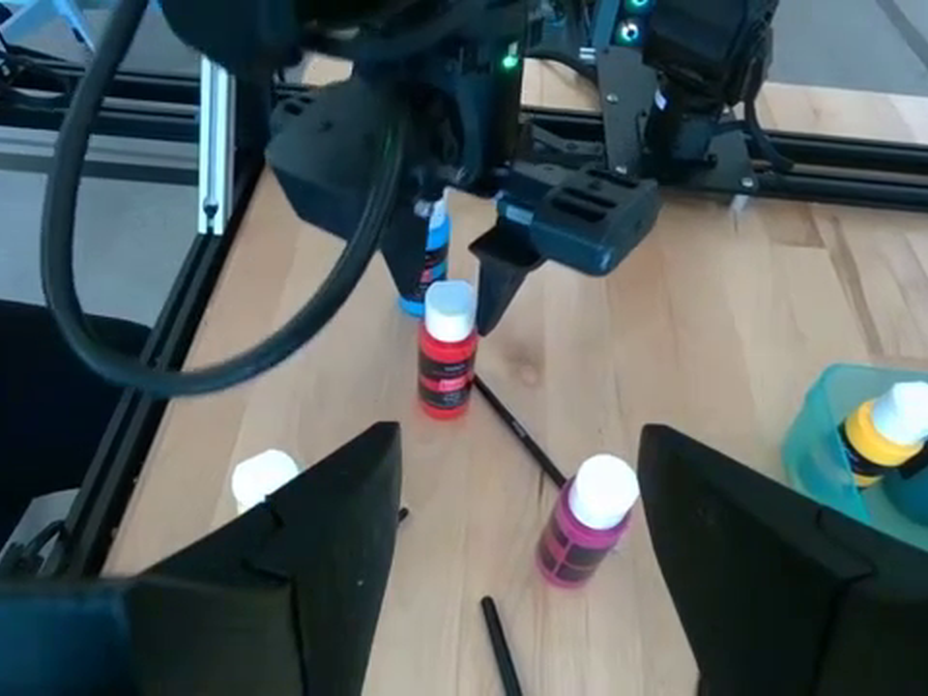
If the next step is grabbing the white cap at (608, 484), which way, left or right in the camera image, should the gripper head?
right
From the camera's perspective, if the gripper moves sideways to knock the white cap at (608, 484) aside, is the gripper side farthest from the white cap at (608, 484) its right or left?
left
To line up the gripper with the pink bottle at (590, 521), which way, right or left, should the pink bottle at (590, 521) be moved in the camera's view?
left
